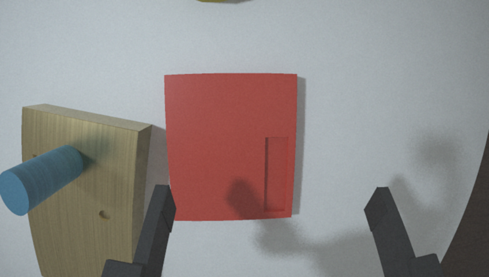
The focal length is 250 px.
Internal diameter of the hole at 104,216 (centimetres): 1
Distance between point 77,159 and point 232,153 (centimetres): 11
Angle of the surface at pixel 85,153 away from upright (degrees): 90
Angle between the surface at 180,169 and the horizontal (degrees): 0
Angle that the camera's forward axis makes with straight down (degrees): 12
